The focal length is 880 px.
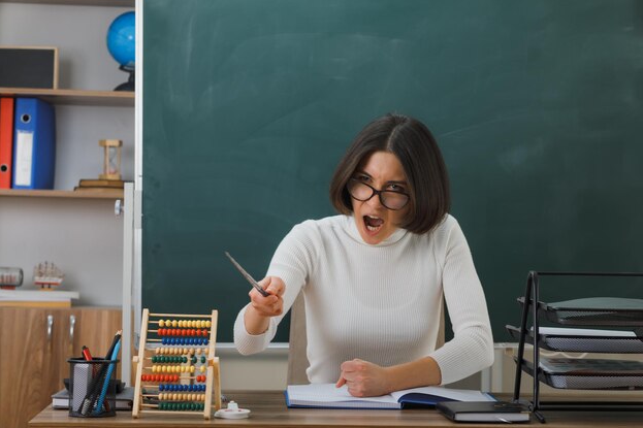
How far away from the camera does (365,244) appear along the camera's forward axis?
228 centimetres

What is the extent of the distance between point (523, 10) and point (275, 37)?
2.82 feet

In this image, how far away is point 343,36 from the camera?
9.78 ft

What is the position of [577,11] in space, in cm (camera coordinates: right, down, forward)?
(88, -70, 302)

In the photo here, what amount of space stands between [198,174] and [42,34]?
121 centimetres

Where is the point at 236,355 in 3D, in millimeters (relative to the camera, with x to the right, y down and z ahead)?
(-283, 473, 2932)

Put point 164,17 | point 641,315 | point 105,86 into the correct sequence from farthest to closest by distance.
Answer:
point 105,86, point 164,17, point 641,315

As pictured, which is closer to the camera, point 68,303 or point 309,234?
point 309,234

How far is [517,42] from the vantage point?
3.01 m

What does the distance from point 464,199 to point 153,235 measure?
1059 mm

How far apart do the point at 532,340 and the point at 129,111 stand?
2.31m

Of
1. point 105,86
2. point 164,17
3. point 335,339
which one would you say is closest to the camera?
point 335,339

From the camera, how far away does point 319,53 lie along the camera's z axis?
2.97 m

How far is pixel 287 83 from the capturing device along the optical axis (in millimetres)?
2959

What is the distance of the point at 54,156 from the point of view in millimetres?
3620

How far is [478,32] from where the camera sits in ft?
9.86

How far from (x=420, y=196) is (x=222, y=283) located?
1067 millimetres

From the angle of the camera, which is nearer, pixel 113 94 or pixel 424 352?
pixel 424 352

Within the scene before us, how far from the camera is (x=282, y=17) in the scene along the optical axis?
296cm

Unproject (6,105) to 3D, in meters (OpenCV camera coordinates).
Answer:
(-1.24, -0.43, 3.44)

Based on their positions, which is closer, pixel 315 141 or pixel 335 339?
pixel 335 339

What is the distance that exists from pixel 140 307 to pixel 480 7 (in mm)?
1537

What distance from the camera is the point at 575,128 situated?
3009 mm
